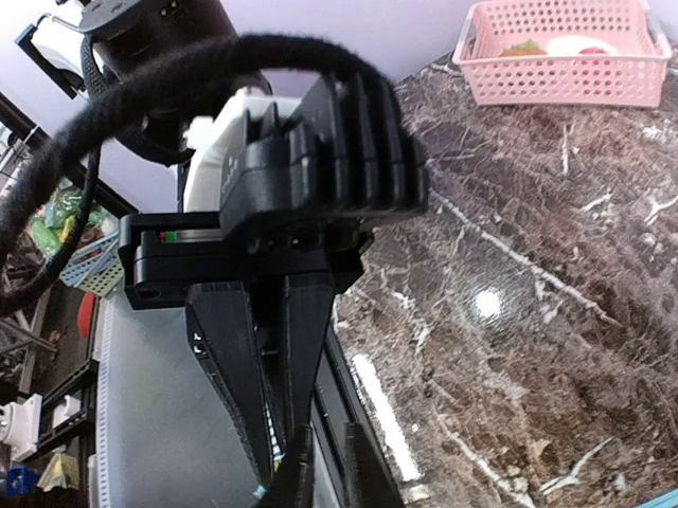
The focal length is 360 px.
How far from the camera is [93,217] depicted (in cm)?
64.6

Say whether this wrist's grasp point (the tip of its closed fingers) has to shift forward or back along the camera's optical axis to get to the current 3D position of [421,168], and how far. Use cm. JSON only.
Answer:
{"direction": "back", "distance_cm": 3.4}

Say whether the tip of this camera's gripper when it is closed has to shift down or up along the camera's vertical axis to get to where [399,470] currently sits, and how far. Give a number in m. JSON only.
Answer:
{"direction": "down", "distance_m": 0.140}

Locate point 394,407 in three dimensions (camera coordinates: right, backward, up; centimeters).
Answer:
(6.1, -31.6, -14.4)

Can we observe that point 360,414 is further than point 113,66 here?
Yes

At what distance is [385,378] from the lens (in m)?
0.337

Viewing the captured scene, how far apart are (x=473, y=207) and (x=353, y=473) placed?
14.60 inches

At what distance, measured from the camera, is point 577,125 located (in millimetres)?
365

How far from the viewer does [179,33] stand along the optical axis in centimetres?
11.2

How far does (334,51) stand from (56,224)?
0.790m

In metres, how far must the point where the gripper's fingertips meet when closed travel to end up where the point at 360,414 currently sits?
0.258

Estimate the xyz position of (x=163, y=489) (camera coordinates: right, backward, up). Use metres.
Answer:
(-0.221, -0.380, -0.314)

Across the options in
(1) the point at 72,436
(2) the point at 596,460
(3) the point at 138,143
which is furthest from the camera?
(1) the point at 72,436

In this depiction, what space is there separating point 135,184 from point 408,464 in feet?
2.183

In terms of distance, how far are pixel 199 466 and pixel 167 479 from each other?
0.224 feet

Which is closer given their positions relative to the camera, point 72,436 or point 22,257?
point 72,436

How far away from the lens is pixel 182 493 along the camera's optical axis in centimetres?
36.5

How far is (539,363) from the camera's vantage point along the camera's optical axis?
268 mm

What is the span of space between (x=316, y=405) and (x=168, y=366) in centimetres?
27.3

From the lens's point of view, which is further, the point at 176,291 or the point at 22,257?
the point at 22,257

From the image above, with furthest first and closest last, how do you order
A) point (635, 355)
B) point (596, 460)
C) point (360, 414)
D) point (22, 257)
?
point (22, 257) > point (360, 414) > point (635, 355) > point (596, 460)

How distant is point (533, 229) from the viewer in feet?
1.101

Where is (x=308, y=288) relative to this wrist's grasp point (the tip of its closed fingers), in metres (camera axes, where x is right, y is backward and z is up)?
(-0.007, -0.033, 0.040)

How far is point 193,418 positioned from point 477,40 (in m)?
0.696

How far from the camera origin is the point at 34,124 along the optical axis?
1.551 ft

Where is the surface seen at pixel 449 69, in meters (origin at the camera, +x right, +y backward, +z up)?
(0.210, -0.553, 0.323)

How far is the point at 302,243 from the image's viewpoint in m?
0.094
